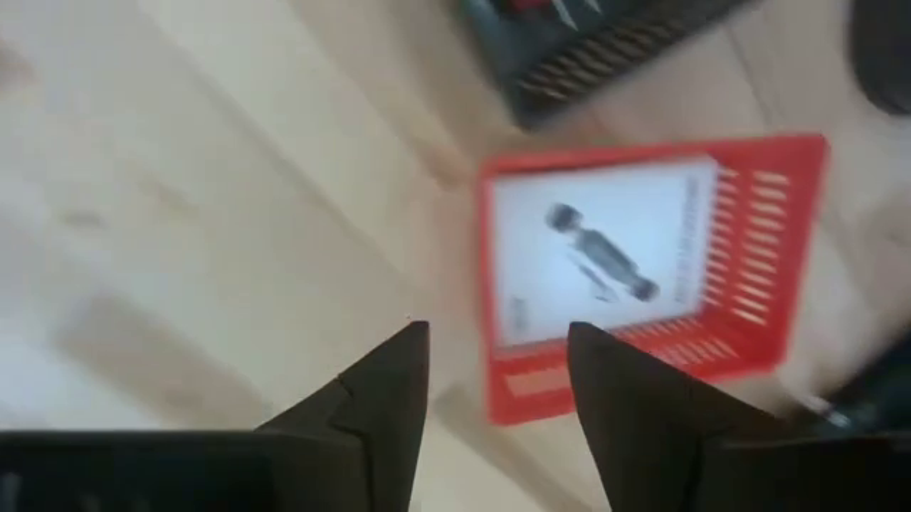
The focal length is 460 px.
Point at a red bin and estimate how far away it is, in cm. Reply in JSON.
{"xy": [753, 307], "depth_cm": 23.4}
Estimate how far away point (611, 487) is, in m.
0.084
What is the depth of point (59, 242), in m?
0.186
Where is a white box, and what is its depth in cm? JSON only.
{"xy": [598, 256], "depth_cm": 24.2}
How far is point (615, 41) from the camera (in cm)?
18.3
